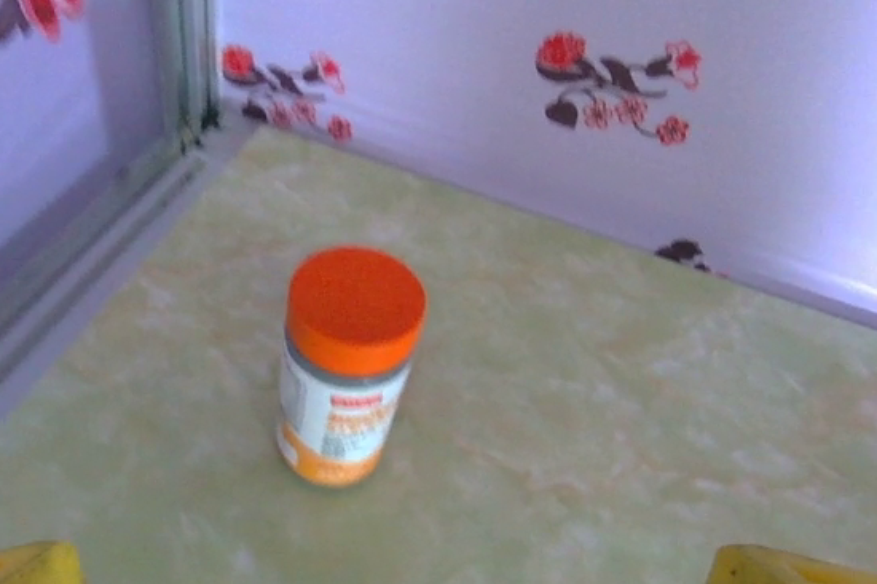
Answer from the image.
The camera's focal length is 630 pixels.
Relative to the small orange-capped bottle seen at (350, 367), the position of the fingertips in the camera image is lower.
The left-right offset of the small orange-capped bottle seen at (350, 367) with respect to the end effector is 17 millimetres left.
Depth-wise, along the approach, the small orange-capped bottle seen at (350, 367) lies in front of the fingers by 124 millimetres.
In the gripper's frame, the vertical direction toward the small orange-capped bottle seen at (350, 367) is down.
